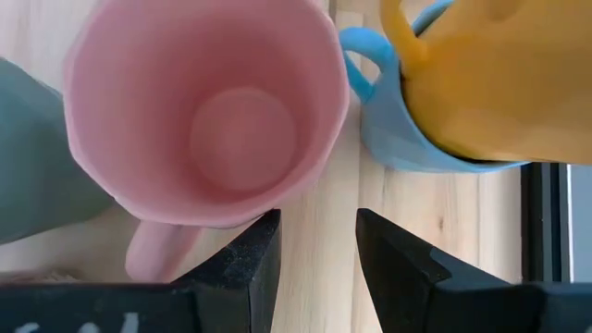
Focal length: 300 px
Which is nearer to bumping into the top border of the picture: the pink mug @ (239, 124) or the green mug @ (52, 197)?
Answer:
The pink mug.
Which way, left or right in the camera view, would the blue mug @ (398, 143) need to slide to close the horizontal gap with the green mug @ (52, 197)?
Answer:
Left.
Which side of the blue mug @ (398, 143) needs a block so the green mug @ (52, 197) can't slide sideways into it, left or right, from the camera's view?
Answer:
Left.
